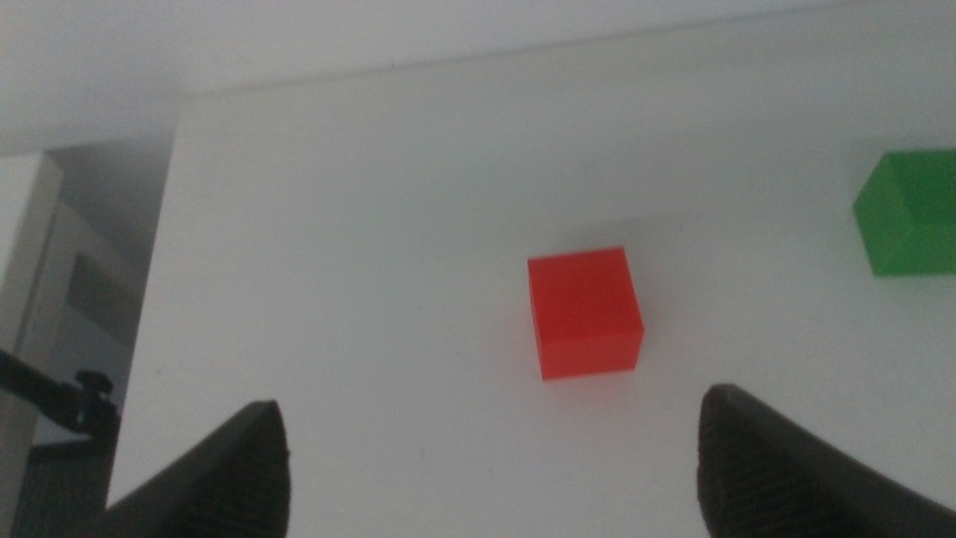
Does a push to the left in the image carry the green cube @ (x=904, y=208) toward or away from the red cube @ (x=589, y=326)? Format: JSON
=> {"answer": "toward"}
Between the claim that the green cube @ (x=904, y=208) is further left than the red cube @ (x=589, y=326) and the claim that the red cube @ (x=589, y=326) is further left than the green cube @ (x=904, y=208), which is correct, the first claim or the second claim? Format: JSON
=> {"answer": "the second claim"}
